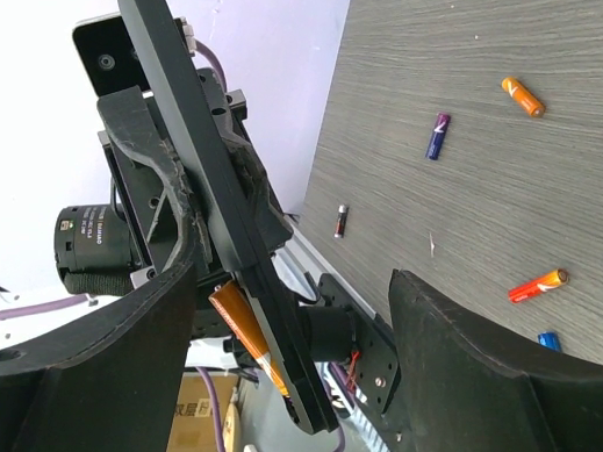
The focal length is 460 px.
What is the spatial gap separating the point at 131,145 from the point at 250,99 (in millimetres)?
513

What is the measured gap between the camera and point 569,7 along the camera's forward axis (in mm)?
307

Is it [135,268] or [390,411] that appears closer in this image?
[135,268]

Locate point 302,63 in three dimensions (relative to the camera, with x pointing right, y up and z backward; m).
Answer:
(0.002, 0.245, -0.681)

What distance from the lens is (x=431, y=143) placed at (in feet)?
1.374

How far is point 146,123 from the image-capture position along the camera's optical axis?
202 mm

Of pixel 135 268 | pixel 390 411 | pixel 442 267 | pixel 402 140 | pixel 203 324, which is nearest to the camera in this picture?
pixel 135 268

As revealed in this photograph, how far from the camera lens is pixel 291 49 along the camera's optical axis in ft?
2.194

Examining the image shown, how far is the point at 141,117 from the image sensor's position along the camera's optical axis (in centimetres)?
20.6

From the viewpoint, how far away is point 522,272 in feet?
1.062

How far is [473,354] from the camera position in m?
0.080

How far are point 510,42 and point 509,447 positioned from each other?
14.26 inches

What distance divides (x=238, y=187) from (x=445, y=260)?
1.008 ft

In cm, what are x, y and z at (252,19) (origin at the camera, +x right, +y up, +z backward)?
(-6.9, 29.3, -63.8)

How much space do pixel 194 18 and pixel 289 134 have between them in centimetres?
21.4

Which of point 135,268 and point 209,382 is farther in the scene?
point 209,382

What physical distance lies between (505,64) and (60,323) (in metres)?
0.407

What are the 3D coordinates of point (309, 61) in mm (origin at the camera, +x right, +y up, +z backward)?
(12, 249, -683)

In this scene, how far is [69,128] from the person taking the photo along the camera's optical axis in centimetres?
61.4

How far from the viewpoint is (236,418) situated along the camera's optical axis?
0.865 meters

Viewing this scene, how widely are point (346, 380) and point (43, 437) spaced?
0.485m

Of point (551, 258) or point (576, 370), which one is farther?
point (551, 258)

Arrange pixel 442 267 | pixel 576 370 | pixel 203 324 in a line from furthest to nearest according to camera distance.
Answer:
pixel 442 267
pixel 203 324
pixel 576 370
